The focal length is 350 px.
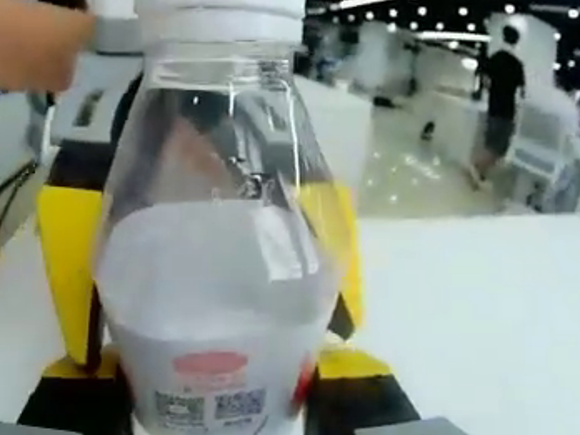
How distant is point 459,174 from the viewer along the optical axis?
358.9 centimetres

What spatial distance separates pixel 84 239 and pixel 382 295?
0.32m

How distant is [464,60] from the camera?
4.43 meters

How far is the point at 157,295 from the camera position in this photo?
0.191 ft

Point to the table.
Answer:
(542,334)

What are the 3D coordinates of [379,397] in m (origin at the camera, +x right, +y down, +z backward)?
(0.025, 0.046, -0.080)

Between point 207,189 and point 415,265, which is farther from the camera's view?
point 415,265

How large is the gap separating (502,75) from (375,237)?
320.2 centimetres

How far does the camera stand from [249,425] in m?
0.08

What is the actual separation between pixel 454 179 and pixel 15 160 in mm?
4015

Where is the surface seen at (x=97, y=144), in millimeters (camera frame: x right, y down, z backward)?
(-63, -24, -102)

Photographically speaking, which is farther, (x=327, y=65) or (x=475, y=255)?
(x=327, y=65)

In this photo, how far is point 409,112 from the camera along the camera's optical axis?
491.6 centimetres

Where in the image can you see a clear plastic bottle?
(212, 250)

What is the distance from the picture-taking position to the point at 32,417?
5.4 cm

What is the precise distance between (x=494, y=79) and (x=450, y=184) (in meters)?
1.13

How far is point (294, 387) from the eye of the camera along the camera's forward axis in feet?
0.27

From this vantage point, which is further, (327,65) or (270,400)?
(327,65)

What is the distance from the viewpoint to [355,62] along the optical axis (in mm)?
4753
